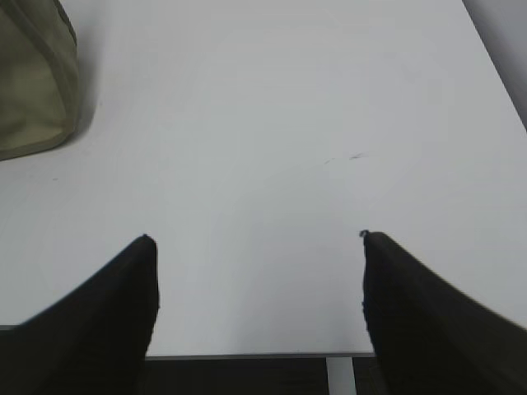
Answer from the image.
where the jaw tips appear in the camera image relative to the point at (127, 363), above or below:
Above.
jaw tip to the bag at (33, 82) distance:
0.356 m.
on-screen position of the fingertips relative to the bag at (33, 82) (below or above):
Below.
